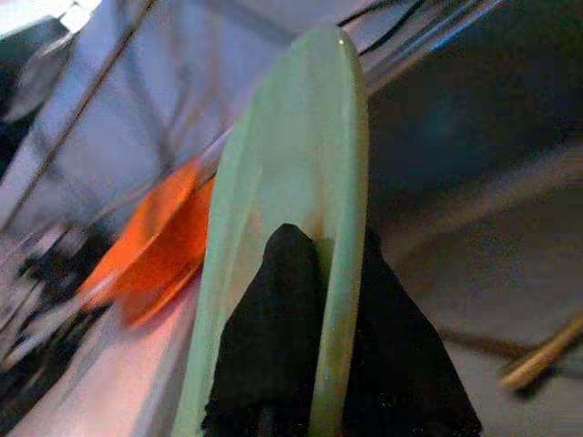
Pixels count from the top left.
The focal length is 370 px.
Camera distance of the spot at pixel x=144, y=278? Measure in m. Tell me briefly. Depth: 0.333 m.
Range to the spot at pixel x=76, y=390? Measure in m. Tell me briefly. 0.409 m or so.
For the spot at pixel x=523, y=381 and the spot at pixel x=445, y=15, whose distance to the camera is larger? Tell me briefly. The spot at pixel x=445, y=15 is further away.
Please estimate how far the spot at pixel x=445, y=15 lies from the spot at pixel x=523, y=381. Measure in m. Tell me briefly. Close to 0.307 m.
